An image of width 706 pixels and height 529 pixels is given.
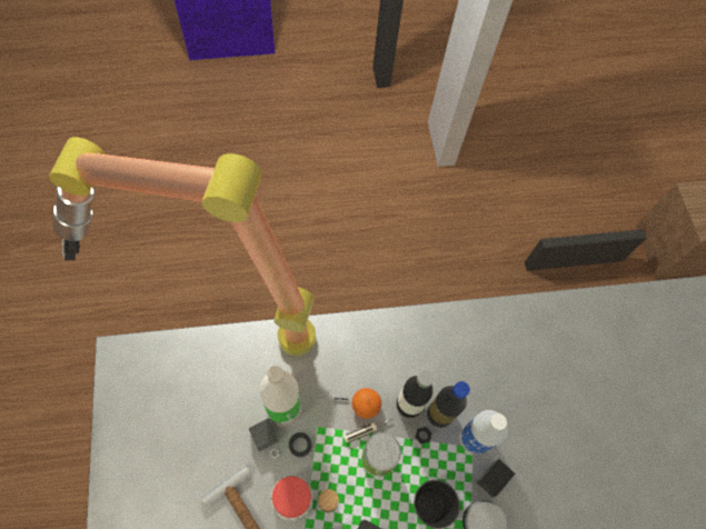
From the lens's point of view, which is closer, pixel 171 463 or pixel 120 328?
pixel 171 463

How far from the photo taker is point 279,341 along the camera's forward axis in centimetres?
139.3

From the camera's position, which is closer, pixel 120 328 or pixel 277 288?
pixel 277 288

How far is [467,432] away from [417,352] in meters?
0.225

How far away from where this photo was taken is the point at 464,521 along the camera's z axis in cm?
126.0

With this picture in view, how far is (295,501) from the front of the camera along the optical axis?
3.858ft

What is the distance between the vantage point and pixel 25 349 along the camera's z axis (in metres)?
2.215

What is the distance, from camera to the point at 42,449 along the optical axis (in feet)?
6.786

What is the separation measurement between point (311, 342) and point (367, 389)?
167mm

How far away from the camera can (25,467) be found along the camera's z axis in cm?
204.0

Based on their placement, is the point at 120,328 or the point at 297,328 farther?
the point at 120,328

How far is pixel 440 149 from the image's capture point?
2.579 meters

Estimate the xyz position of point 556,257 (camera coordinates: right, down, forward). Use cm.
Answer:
(77.5, -2.7, 237.2)

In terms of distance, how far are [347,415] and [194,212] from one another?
141.9cm

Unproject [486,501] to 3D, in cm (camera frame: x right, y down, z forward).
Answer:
(27.3, 48.8, 127.0)

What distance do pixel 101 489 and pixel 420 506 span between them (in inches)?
26.54

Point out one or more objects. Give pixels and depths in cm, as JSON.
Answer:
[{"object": "can", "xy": [380, 455], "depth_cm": 122.3}, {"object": "bottle", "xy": [415, 395], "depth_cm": 122.5}, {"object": "cup", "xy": [436, 503], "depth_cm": 129.0}]

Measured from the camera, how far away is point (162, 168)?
906 millimetres
